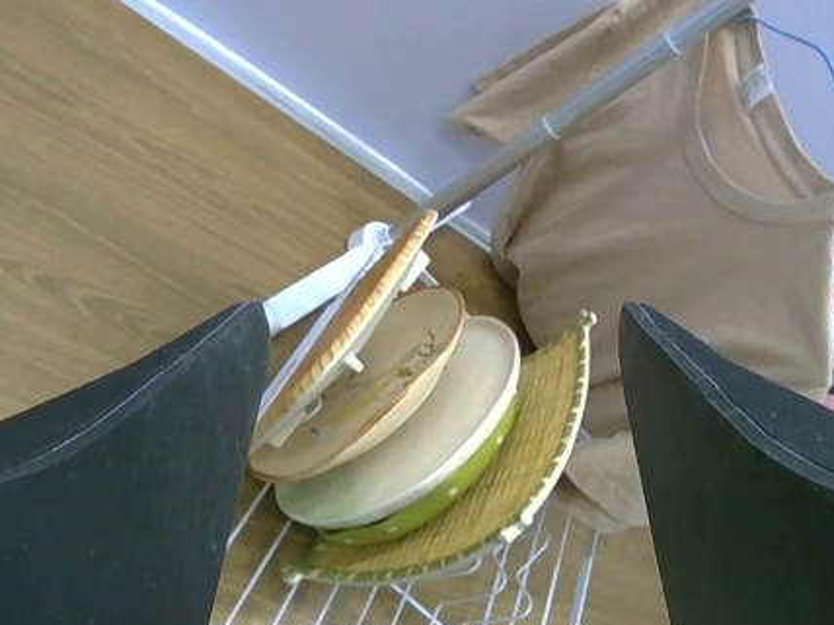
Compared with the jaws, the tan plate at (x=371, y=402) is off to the left.
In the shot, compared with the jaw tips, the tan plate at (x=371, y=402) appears lower.
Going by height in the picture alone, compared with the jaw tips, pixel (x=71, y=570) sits lower.
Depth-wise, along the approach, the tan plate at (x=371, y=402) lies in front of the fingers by 16.6 cm.
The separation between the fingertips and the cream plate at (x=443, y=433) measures 37.7 cm.
